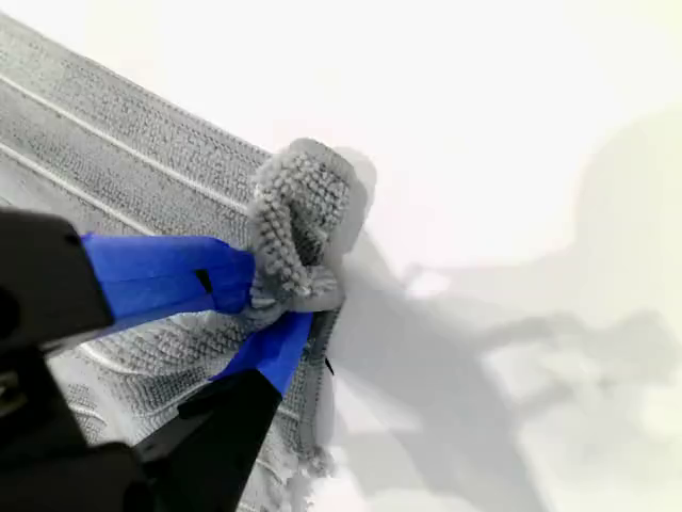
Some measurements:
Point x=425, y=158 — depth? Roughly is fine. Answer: about 12 cm
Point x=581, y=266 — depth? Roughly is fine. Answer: about 12 cm
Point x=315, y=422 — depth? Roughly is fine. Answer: about 15 cm
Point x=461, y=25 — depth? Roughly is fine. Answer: about 11 cm
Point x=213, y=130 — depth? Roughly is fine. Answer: about 14 cm
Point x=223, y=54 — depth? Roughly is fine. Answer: about 13 cm
